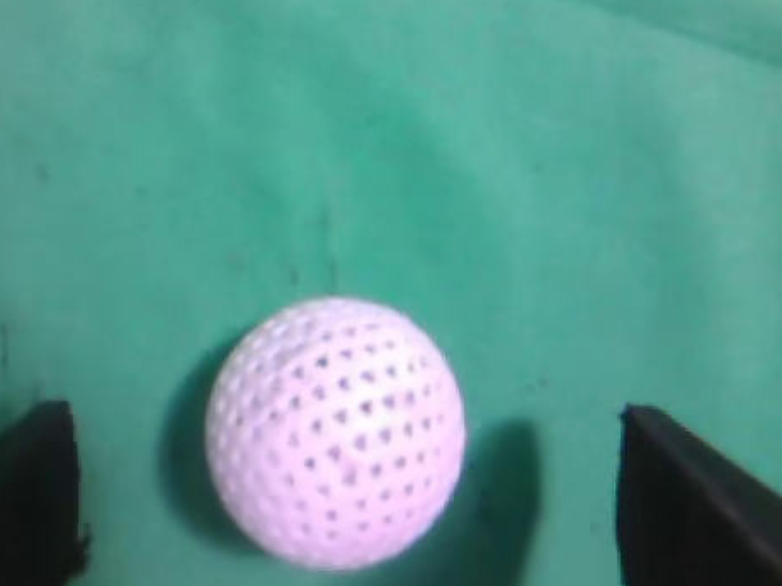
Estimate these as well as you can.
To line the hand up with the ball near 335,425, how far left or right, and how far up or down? 0.1 centimeters left and 0.4 centimeters down.
